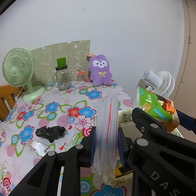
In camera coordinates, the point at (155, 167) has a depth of 3.1 cm.
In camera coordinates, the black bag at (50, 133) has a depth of 24.4 cm.
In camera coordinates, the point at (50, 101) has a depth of 43.1 cm.
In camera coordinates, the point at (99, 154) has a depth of 9.1 cm.
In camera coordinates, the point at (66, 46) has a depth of 52.1 cm.
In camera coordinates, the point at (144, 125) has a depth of 7.4 cm.
